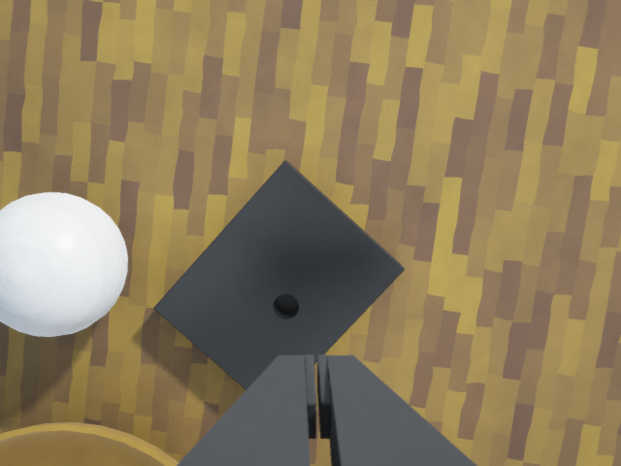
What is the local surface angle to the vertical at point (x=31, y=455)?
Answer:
52 degrees
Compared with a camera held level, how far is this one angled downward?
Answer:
83 degrees
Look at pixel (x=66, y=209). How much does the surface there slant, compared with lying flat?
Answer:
65 degrees
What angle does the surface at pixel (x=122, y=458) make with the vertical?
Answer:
60 degrees
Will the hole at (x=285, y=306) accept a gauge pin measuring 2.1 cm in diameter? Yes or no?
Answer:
no
